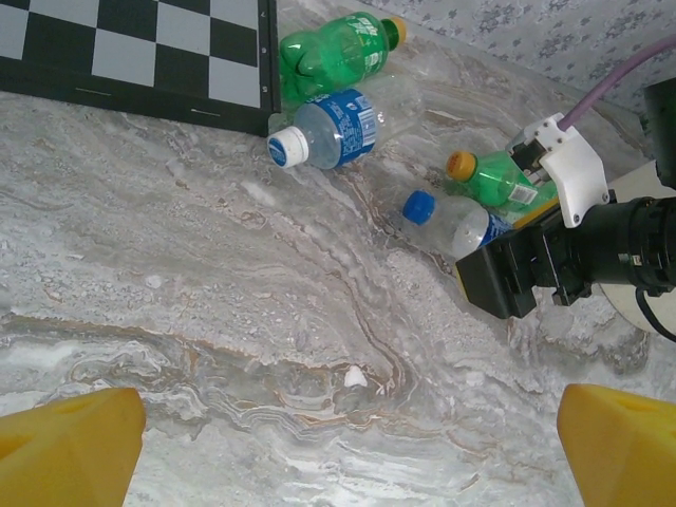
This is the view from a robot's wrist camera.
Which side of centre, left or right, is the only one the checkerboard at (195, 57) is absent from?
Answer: right
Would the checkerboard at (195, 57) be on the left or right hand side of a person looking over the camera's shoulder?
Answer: left
